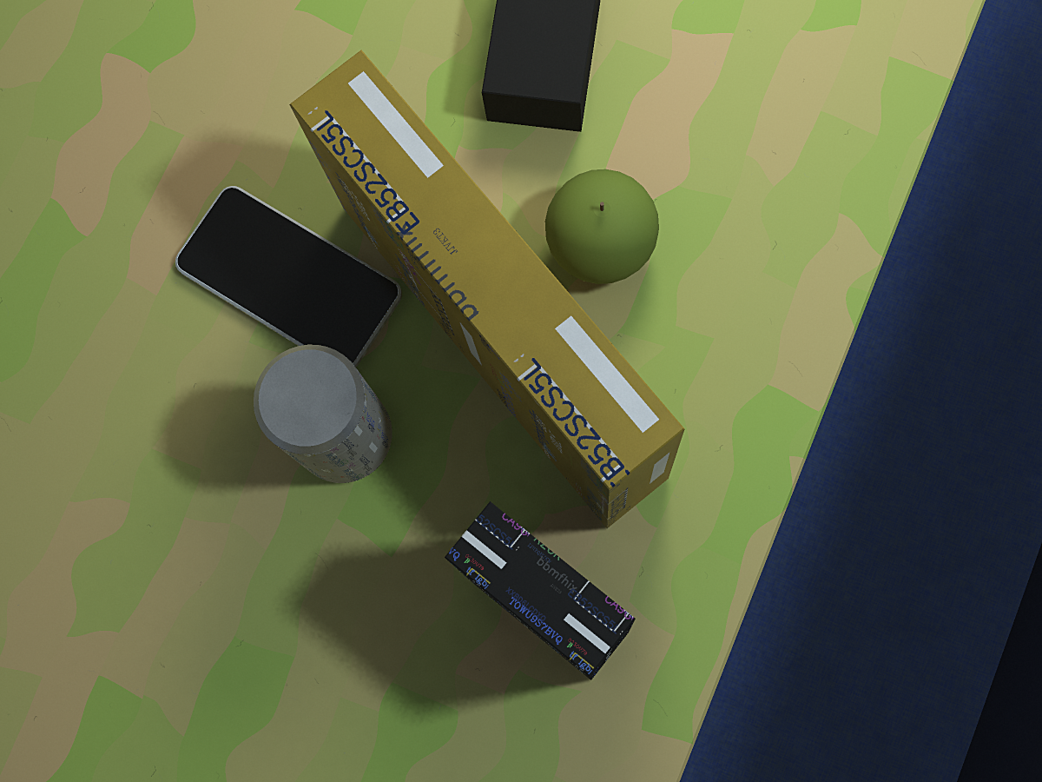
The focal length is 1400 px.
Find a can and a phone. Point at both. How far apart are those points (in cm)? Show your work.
Can: at (322, 414), depth ≈ 81.8 cm
Phone: at (287, 275), depth ≈ 95.7 cm
Gap in the image plane ≈ 10.2 cm
Depth gap = 95.7 − 81.8 = 13.9 cm
Total distance = √(gap in the image plane² + depth gap²) = √(10.2² + 13.9²) = 17.2 cm
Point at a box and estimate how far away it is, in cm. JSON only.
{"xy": [490, 291], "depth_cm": 77.0}
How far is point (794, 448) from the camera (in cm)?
92.1
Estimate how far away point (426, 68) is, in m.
0.99
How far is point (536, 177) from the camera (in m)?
0.97
